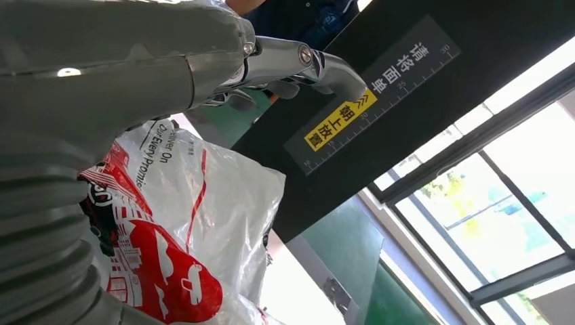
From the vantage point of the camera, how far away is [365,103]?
279 millimetres

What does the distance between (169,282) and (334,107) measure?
22.0 cm

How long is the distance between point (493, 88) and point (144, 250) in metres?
0.27

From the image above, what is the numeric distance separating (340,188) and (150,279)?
0.707 feet

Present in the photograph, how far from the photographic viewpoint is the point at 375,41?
264 millimetres

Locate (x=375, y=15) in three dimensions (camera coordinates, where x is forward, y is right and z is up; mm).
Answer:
(259, 78, 129)

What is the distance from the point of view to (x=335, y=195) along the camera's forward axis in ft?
1.03

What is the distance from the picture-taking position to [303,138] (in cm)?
31.3

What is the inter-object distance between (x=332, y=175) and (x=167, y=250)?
208 millimetres

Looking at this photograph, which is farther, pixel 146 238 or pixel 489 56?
pixel 489 56

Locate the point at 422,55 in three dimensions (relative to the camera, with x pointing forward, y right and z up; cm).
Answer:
(25.1, 11.6, 9.0)

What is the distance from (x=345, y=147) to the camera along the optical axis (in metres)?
0.30

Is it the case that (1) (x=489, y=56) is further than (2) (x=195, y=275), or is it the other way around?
(1) (x=489, y=56)

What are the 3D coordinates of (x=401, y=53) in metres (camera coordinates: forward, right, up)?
(0.258, 0.100, 0.094)

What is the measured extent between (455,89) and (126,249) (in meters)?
0.27

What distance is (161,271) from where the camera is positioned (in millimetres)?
126

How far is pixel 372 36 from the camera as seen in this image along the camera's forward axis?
26.4cm

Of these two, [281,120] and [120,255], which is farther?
[281,120]

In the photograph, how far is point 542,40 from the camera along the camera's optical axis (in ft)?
0.71

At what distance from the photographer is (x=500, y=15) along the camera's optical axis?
8.81 inches

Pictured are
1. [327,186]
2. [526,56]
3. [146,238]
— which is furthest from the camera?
[327,186]

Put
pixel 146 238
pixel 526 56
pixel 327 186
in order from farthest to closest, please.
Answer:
1. pixel 327 186
2. pixel 526 56
3. pixel 146 238

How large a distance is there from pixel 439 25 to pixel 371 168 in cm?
13.7
